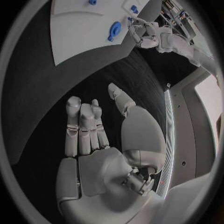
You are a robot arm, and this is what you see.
Q: Find the distance between the point at 59,64 and the camera. [centimetres] Format: JSON
A: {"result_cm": 13.5}
Q: How do the point at 108,41 and the point at 76,82 compare, which is closer to the camera? Format: JSON
A: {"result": "point at 108,41"}
Q: Are the camera and the point at 74,56 separated by more than 10 centimeters? Format: JSON
A: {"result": true}
Q: I'm wondering how far the point at 71,66 is from the point at 95,48. [centimetres] Format: JSON
A: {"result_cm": 11.8}
